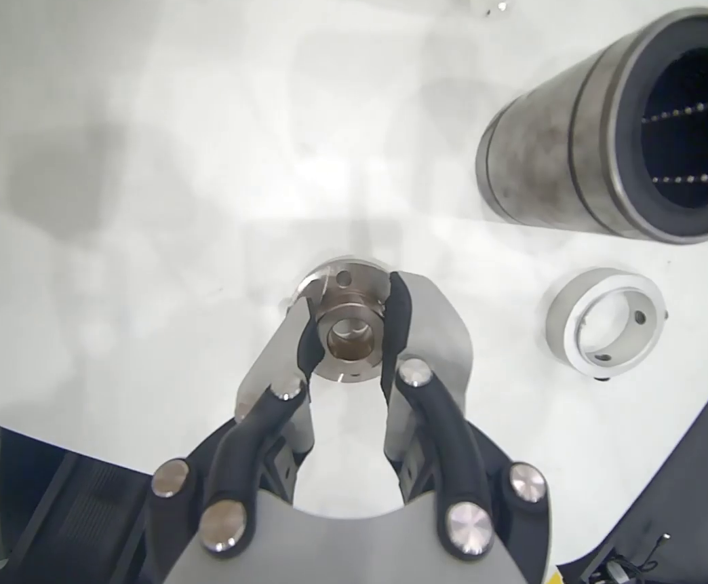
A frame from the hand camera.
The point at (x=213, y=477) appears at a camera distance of 6 centimetres.
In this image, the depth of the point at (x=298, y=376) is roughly 9 centimetres.
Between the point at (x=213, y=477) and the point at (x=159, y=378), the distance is 11 centimetres.
